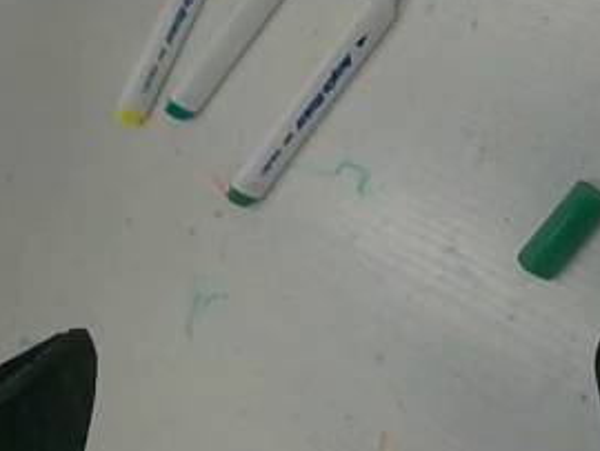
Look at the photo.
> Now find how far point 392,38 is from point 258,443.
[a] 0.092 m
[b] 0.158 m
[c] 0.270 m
b
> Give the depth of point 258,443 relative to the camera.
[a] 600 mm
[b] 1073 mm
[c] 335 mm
c
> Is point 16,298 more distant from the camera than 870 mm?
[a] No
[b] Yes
a
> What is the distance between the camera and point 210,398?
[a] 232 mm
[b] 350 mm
b
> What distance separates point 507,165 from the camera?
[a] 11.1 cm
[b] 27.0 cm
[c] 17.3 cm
b
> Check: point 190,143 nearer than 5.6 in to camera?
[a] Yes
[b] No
b
